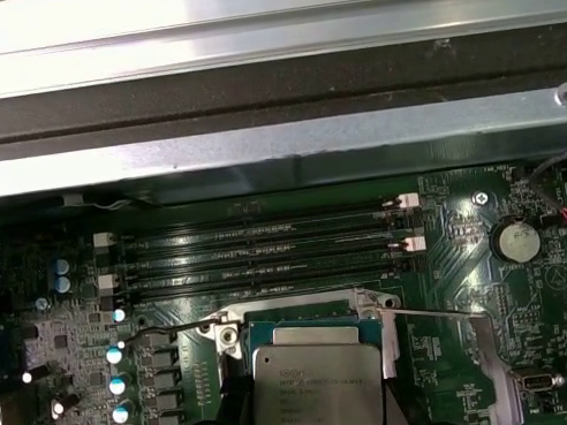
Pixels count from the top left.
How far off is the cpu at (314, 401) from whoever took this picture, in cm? ~14.4 centimetres
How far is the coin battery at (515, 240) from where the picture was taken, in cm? ~22.4 centimetres
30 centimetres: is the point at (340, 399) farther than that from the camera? No
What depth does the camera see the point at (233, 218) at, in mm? ~234 millimetres
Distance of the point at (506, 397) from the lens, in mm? ~165 millimetres
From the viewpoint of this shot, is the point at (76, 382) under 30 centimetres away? Yes
